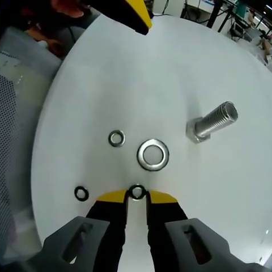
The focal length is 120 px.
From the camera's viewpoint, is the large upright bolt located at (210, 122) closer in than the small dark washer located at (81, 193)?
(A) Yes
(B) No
A

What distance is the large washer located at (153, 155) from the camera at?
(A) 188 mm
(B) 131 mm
B

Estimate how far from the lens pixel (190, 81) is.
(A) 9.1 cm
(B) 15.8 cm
B

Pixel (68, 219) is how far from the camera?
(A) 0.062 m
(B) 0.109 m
B

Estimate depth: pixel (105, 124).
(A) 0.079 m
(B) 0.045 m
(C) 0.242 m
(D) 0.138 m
D

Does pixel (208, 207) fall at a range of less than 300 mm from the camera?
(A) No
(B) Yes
B

